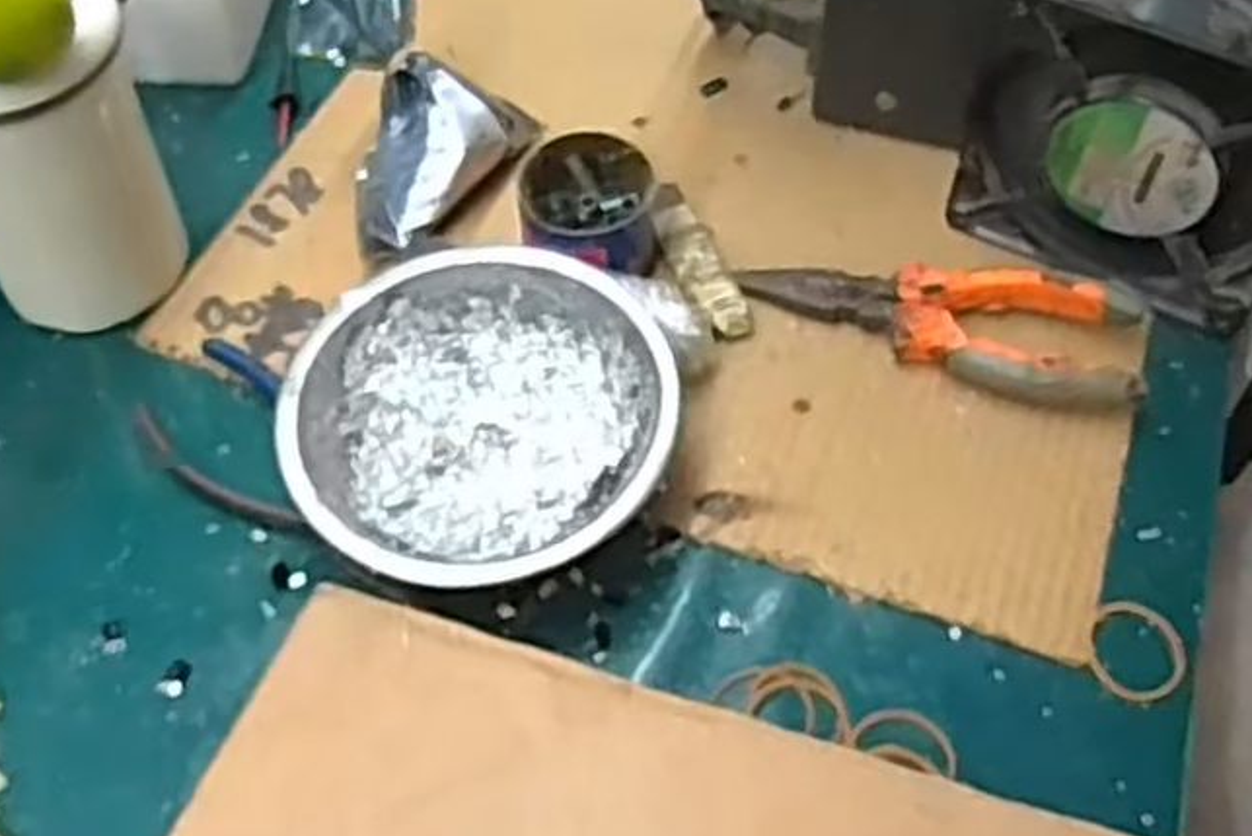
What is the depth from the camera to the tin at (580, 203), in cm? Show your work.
Opposite edges: (591, 130), (591, 265)
Actual size parallel to the image plane ≈ 5.2 cm
Size in the image = 265 - 130 = 135 px
Focal length ≈ 1340 px
Depth = focal length × actual size / size in the image = 1340 × 5.2 / 135 = 51.6 cm
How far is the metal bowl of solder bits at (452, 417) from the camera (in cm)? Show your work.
Opposite edges: (275, 417), (683, 417)
Actual size parallel to the image plane ≈ 13.9 cm
Size in the image = 683 - 275 = 408 px
Depth = focal length × actual size / size in the image = 1340 × 13.9 / 408 = 45.7 cm
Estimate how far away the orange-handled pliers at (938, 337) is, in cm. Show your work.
Opposite edges: (738, 287), (1137, 374)
Actual size parallel to the image plane ≈ 15.2 cm
Size in the image = √((1137 - 738)² + (374 - 287)²) = 408 px
Depth = focal length × actual size / size in the image = 1340 × 15.2 / 408 = 49.9 cm
